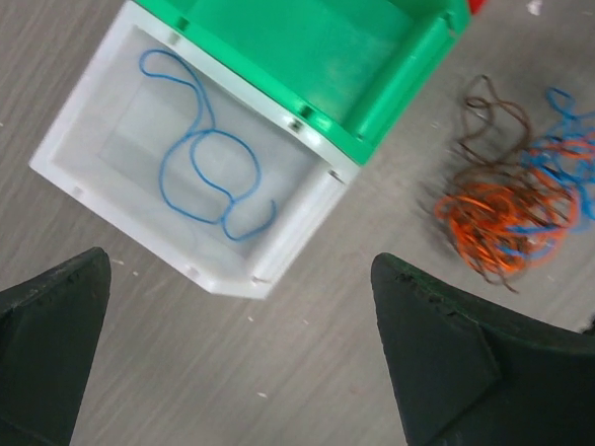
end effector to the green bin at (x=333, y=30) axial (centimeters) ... 22.2
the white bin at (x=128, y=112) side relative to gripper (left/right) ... left
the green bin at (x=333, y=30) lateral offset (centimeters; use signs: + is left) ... -6.7
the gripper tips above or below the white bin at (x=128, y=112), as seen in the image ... below
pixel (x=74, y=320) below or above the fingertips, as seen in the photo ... below
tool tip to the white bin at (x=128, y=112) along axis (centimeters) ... 19.1
